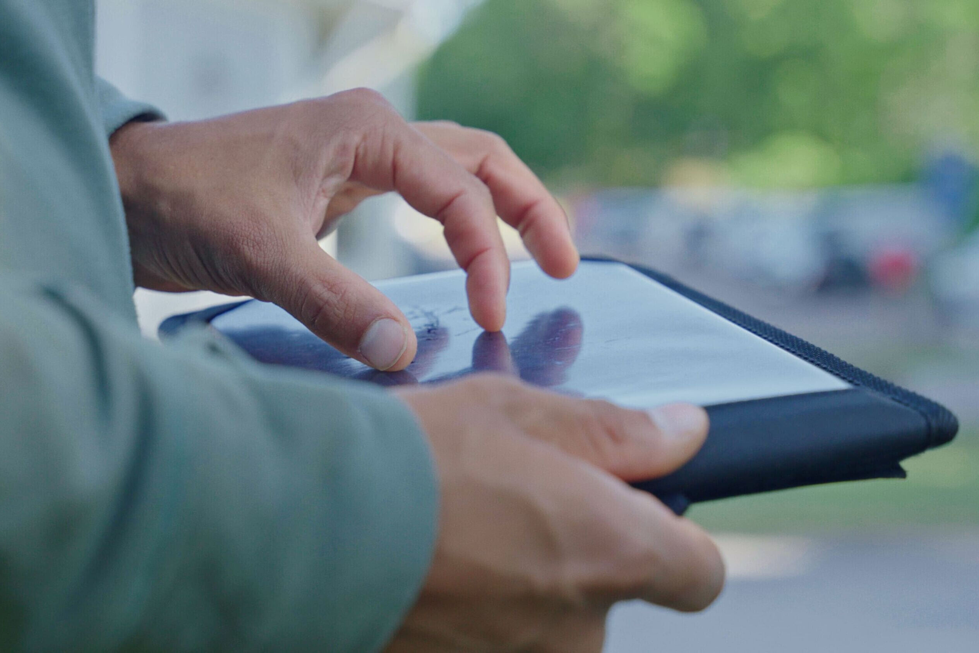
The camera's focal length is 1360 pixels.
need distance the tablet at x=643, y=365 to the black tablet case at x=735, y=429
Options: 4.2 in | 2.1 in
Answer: 2.1 in
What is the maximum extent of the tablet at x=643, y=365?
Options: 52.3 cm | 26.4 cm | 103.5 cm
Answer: 26.4 cm
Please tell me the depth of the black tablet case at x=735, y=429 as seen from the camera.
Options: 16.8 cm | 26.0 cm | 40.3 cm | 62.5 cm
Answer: 40.3 cm
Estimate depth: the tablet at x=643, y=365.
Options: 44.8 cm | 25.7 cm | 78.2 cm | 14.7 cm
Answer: 44.8 cm
